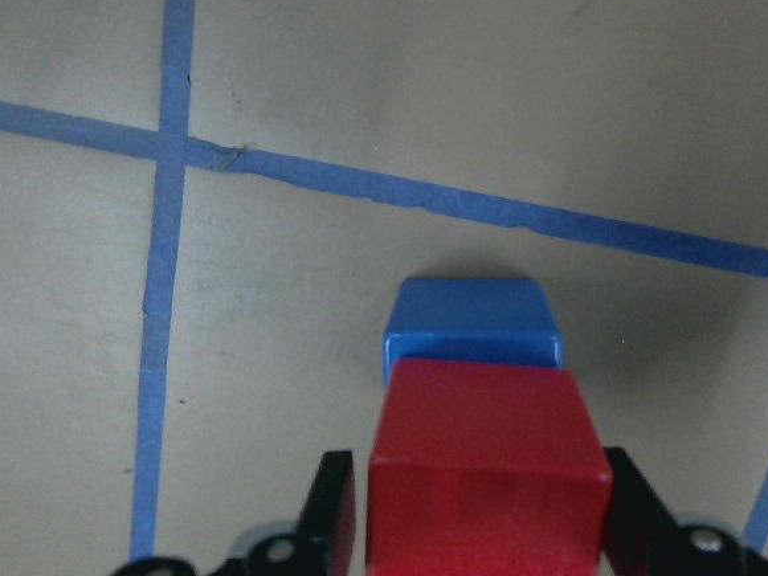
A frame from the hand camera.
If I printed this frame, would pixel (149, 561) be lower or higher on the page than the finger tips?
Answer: lower
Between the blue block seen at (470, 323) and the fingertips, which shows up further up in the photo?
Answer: the blue block seen at (470, 323)
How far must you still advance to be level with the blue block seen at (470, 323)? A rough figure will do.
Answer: 2 centimeters
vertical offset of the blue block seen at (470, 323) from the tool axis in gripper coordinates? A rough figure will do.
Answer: up: 4 centimeters
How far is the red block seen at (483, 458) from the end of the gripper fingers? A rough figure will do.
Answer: 3 centimeters
